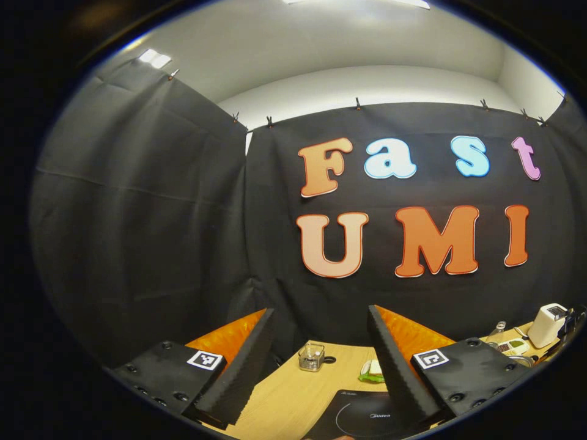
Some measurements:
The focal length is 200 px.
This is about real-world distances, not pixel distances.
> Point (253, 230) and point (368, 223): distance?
50.5 cm or so.
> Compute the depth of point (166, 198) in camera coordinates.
Close to 55.6 cm.
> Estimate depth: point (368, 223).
Point (368, 223) sits about 65.1 cm away.
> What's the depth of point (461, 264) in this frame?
47.0 cm.
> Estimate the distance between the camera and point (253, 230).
88.4 cm or so.
